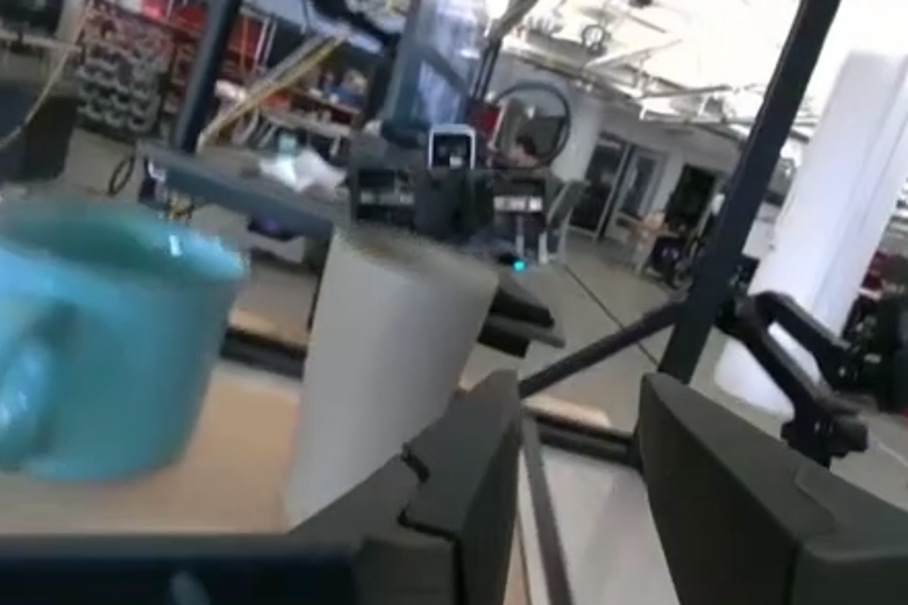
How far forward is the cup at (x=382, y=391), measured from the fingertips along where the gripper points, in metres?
0.166 metres.

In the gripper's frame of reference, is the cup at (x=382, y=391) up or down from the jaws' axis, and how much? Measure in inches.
Down by 3.6 inches.

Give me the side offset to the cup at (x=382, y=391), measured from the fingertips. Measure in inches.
Left by 2.8 inches.

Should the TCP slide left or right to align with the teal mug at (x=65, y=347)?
Left.

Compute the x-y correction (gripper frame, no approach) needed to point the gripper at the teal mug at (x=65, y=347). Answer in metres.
Left by 0.190 metres, then down by 0.057 metres.

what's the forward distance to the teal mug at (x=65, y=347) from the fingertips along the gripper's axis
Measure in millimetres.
139 millimetres.

